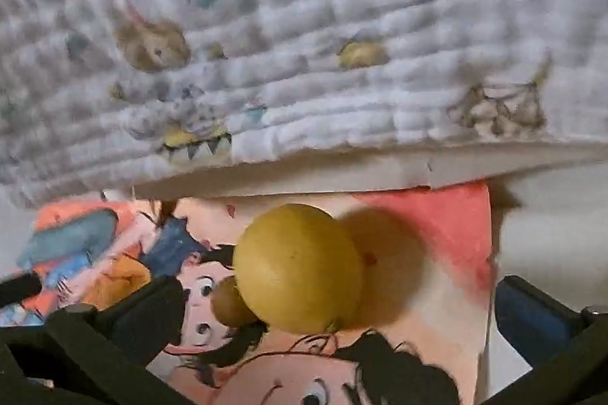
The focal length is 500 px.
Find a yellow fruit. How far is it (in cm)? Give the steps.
Location: (298, 268)
Opposite edges: (234, 261), (362, 277)
Apparent span = sqrt((362 - 234)**2 + (277 - 261)**2) = 129 px
Physical span ~ 5.6 cm
Distance = focal length * physical span / apparent span = 500 * 5.6 / 129 = 21.7 cm
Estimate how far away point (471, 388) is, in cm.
18.4
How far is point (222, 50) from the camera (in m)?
0.173
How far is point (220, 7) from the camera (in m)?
0.160
